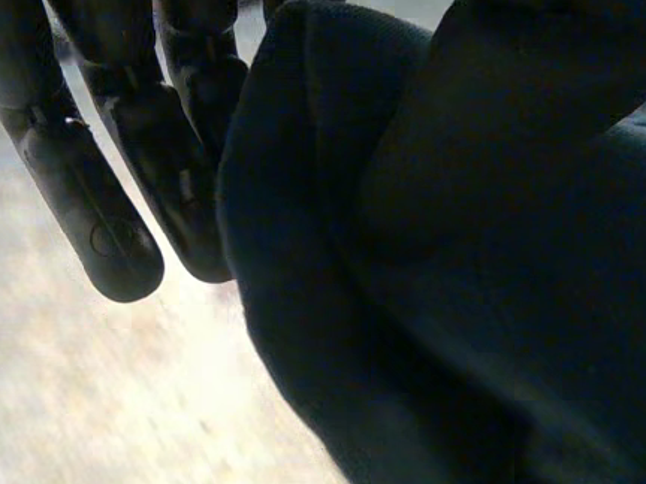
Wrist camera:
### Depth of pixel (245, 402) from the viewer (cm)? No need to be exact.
78

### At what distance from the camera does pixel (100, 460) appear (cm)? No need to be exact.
73

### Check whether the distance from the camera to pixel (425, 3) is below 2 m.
Yes

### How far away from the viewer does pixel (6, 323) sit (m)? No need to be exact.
0.85

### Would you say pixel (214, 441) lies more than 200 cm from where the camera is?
No

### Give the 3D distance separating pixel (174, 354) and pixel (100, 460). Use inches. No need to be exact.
7

